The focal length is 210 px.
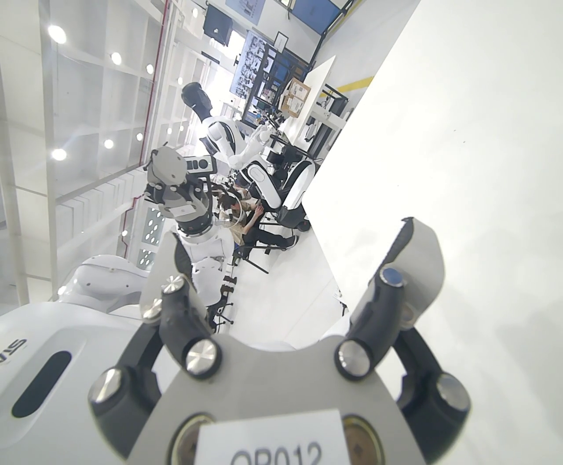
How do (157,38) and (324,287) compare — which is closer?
(324,287)

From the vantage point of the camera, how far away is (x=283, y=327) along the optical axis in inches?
79.59

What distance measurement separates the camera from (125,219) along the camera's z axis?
4.87m

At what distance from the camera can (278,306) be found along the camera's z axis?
2275 mm

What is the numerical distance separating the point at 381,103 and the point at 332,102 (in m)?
2.22

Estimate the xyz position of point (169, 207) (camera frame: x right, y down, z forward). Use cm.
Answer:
(-18.0, -2.3, 30.7)

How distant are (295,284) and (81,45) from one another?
4857mm

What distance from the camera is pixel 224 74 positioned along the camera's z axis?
488.1cm

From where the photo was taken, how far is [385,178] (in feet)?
1.14

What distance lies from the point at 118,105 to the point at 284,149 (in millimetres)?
3884

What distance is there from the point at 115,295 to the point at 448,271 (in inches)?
24.42

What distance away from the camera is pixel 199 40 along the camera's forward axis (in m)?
4.58

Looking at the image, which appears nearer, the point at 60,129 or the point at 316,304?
the point at 316,304

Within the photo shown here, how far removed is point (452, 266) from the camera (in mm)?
208

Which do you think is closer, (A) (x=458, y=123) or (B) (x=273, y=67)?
(A) (x=458, y=123)

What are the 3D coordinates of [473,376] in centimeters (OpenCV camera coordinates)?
(15.9, 13.0, 16.5)

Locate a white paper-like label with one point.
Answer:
(268,435)

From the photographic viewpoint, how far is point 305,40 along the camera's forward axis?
4303 millimetres
